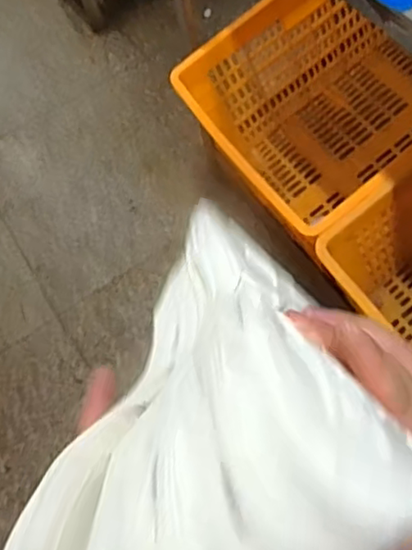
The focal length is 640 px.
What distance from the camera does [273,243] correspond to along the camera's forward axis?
5.158 feet

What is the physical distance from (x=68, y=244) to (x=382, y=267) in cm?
80.3

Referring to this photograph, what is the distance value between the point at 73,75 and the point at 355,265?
1218 millimetres

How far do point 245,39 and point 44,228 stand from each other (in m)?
0.753

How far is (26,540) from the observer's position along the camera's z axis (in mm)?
227

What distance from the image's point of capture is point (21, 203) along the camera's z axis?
1758 mm

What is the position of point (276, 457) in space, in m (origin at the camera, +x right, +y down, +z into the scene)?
(0.019, 0.046, 0.177)

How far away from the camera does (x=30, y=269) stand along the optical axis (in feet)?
5.458

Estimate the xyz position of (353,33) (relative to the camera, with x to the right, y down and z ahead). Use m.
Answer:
(0.359, -0.587, 1.473)

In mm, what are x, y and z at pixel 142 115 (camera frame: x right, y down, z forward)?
(-188, -477, 1866)

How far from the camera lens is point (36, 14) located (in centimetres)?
215.0

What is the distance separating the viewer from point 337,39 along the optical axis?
145.7 centimetres

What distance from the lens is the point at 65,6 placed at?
6.938ft

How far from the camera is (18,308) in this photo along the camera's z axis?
1625mm

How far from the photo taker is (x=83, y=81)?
197.8 centimetres
